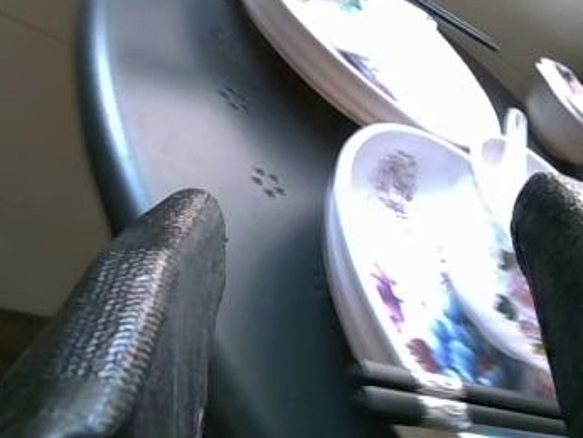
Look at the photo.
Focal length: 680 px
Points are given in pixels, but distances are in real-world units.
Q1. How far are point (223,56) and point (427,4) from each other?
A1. 16.6 centimeters

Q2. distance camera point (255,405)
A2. 20.3 centimeters

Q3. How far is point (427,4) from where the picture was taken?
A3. 43.4 centimeters

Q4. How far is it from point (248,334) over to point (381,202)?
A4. 11.4 centimeters

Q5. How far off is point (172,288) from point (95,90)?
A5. 21.0 centimeters

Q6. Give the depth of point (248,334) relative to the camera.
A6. 21.8 centimeters

